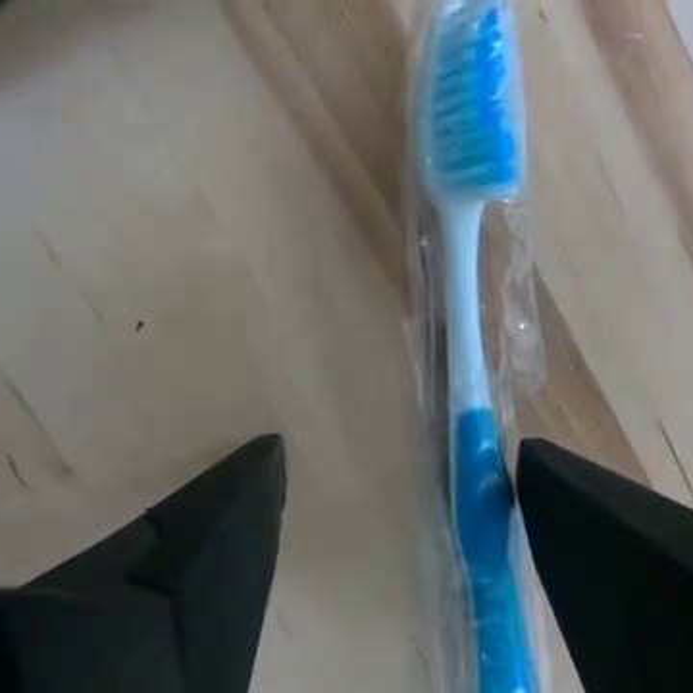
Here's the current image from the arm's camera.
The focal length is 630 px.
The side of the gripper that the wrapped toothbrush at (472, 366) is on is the right.
